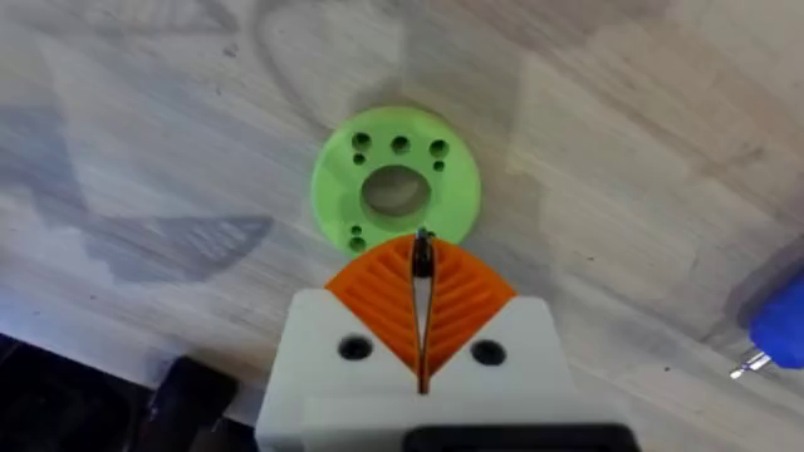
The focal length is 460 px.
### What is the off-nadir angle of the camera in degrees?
28

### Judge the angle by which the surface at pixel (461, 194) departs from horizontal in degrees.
3

